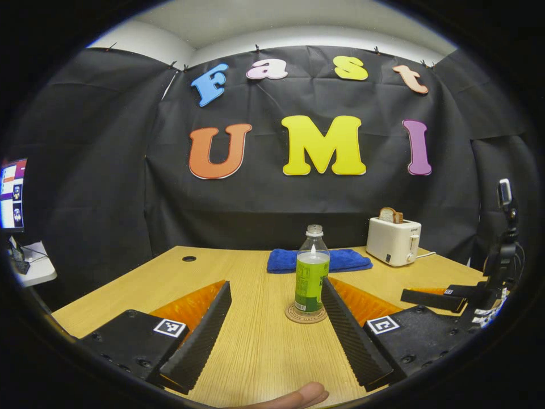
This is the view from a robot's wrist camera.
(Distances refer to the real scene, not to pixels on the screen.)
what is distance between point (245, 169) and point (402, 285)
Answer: 688 mm
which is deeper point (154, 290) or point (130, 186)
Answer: Point (130, 186)
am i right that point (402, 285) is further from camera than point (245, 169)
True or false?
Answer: False
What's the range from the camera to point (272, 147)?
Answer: 687 mm
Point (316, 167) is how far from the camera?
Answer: 661 mm
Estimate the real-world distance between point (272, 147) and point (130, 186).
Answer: 673 mm
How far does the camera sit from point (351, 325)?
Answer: 69 mm
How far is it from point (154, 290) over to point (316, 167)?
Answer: 689 mm
